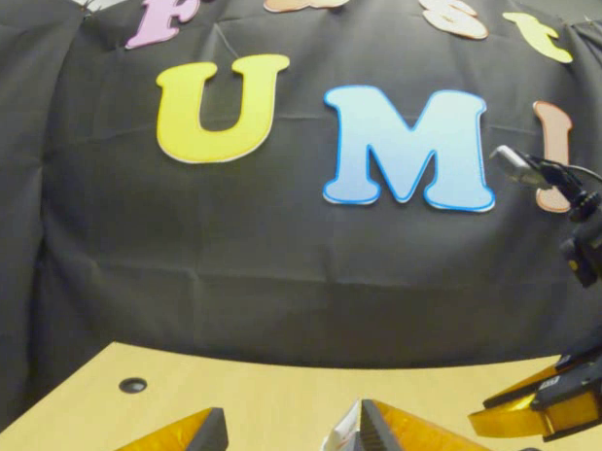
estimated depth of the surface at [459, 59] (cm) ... 62.1
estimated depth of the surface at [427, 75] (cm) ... 63.3
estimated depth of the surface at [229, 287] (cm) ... 69.7
